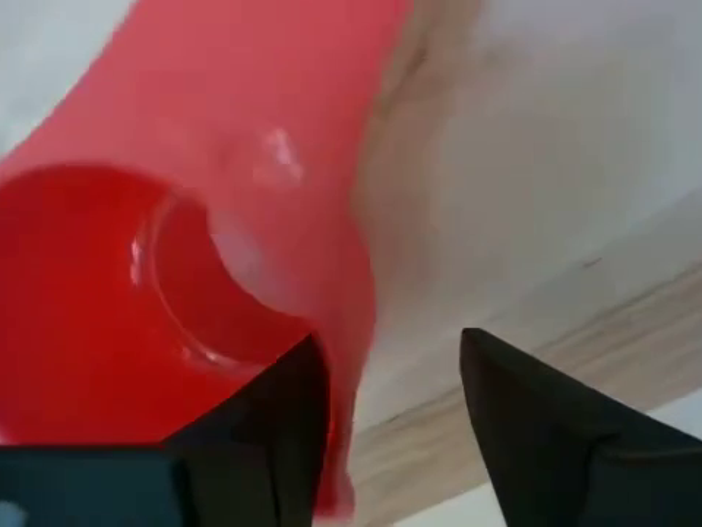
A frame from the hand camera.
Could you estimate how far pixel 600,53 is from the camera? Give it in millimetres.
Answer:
roughly 94 mm
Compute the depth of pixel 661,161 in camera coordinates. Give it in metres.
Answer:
roughly 0.098 m
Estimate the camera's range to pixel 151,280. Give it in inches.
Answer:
roughly 5.2 in
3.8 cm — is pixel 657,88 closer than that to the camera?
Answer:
no
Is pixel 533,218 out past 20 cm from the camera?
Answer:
no
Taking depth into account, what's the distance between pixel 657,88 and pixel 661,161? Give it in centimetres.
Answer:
roughly 1.5 cm
